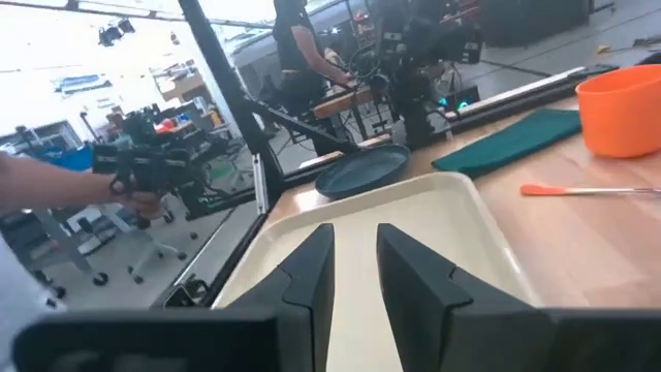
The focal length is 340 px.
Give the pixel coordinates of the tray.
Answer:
[414,238]

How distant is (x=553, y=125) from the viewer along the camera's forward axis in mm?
545

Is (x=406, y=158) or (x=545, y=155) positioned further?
(x=406, y=158)

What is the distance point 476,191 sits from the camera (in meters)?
0.435

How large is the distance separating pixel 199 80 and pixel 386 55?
5.479 m

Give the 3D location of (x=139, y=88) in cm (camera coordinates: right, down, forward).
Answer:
(-285.3, -143.6, 499.6)

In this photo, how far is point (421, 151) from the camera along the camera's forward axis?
0.707 m

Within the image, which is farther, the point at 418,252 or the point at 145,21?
the point at 145,21

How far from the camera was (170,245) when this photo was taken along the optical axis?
3546 mm

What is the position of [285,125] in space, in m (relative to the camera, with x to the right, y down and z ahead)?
(-0.100, -0.134, 0.771)

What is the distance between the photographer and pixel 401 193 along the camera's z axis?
0.542m

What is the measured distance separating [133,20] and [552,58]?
573.0cm

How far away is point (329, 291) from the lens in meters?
0.082

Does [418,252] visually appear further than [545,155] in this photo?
No

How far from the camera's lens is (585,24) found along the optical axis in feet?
15.067

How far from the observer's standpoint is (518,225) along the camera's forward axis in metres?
0.376

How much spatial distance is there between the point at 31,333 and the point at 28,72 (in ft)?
17.988

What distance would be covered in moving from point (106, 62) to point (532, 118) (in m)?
5.611
